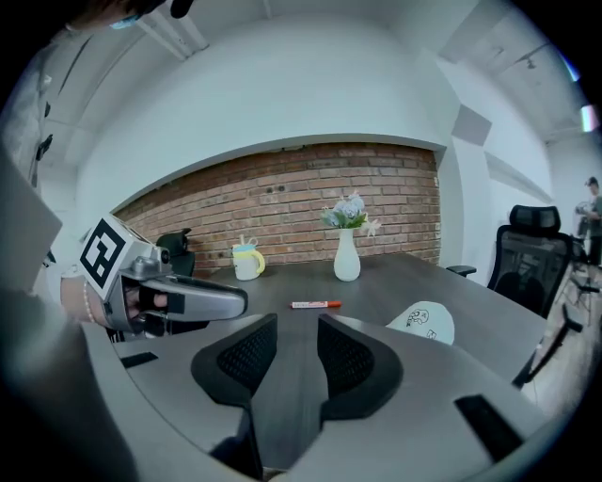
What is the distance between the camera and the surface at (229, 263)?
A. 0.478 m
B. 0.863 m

B

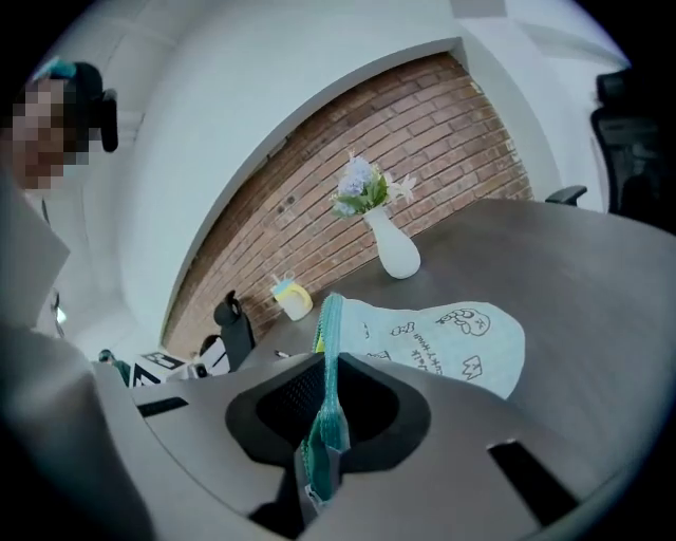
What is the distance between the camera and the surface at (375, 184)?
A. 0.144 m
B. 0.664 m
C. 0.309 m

C

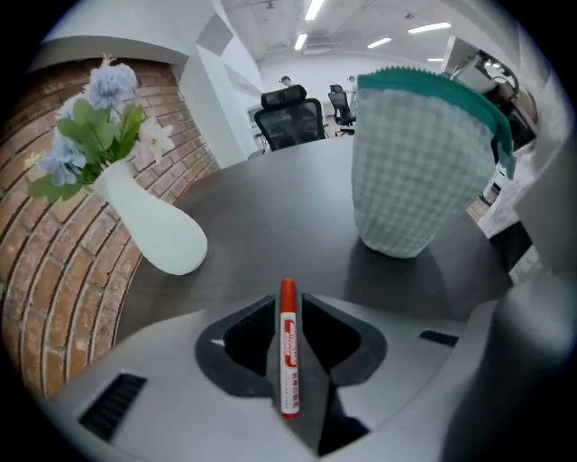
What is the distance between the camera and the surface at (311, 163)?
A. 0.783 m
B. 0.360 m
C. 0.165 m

B

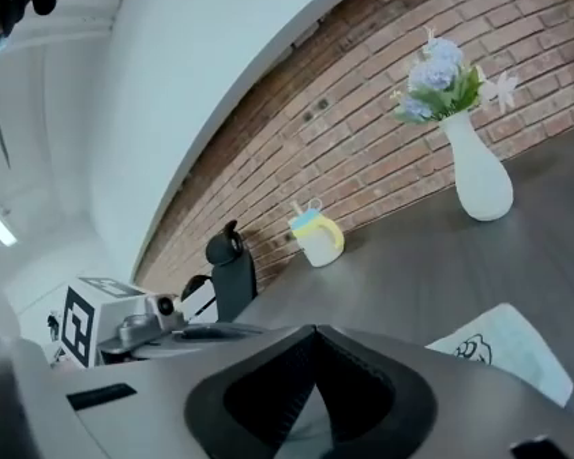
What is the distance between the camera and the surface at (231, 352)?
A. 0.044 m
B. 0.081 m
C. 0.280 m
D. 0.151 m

B

